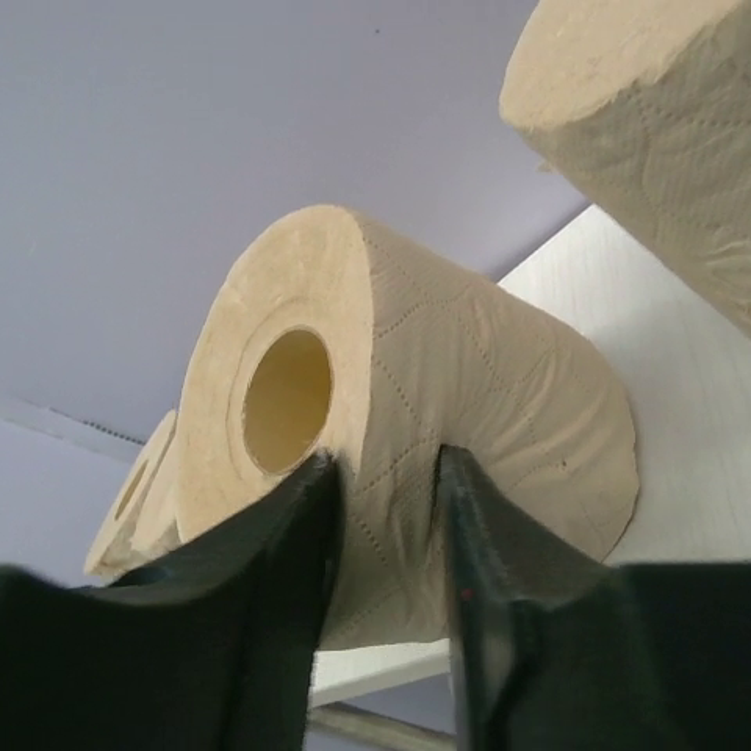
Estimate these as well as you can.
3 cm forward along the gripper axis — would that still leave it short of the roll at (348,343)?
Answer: No
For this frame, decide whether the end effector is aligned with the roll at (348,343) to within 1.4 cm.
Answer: No
